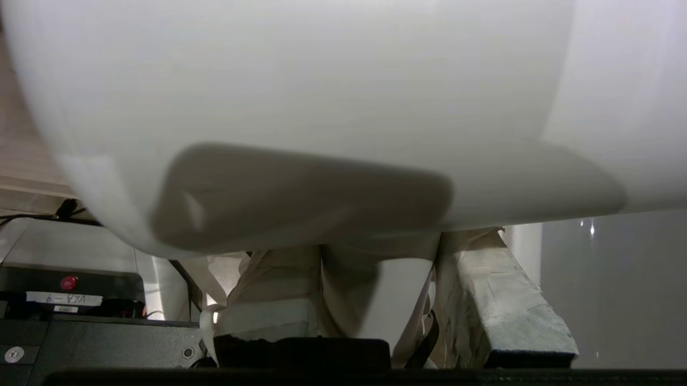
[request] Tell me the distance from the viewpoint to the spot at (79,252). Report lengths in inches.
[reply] approx. 25.9 in
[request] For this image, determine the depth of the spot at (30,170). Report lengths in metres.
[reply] approx. 0.662 m
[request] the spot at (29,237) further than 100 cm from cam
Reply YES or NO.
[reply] NO
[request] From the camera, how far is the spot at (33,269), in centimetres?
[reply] approx. 61.3 cm
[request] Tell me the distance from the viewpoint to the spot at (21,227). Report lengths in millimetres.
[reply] approx. 644 mm
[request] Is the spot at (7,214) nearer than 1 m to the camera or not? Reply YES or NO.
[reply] YES
